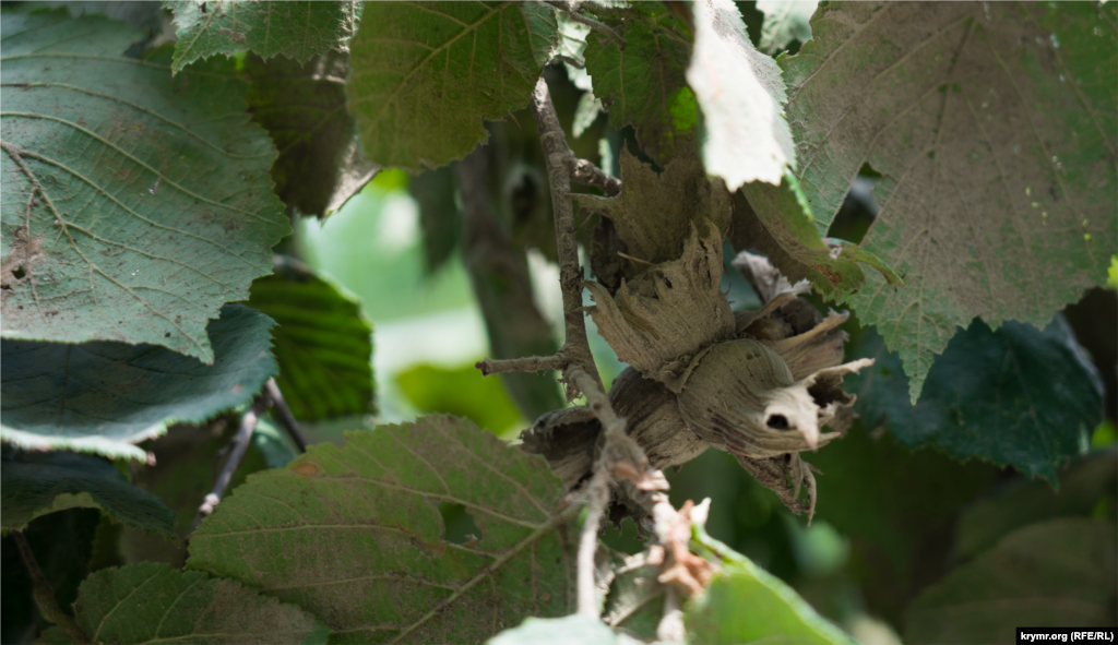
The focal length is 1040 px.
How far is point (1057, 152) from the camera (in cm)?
22.2
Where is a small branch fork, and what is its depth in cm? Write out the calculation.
Location: (574, 347)
Opposite edges: (544, 83), (597, 614)
Span in the image = sqrt((597 - 544)^2 + (614 - 83)^2) = 534 px
True span: about 10.1 cm
Distance from the camera = focal length * true span / span in the image = 1040 * 10.1 / 534 = 19.7 cm
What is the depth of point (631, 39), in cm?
21.7
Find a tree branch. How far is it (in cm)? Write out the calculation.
Location: (47, 594)
Opposite edges: (12, 534), (80, 644)
Span in the image = sqrt((80 - 12)^2 + (644 - 534)^2) = 129 px
True span: about 2.7 cm
Distance from the camera = focal length * true span / span in the image = 1040 * 2.7 / 129 = 21.8 cm
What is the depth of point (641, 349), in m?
0.20
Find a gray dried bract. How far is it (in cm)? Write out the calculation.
Location: (667, 310)
Opposite edges: (622, 359), (721, 236)
Span in the image = sqrt((721 - 622)^2 + (359 - 236)^2) = 158 px
True span: about 3.1 cm
Distance from the camera = focal length * true span / span in the image = 1040 * 3.1 / 158 = 20.4 cm
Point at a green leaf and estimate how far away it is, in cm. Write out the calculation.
Location: (394, 535)
Opposite edges: (193, 535), (566, 538)
Span in the image = sqrt((566 - 193)^2 + (538 - 535)^2) = 373 px
True span: about 7.1 cm
Distance from the camera = focal length * true span / span in the image = 1040 * 7.1 / 373 = 19.8 cm
